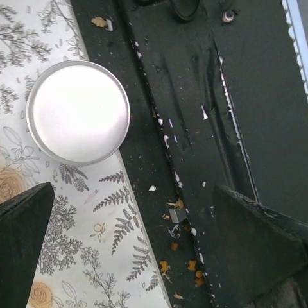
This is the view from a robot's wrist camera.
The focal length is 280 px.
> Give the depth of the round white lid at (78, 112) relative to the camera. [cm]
About 23.3 cm
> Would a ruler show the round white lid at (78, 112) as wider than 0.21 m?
Nope
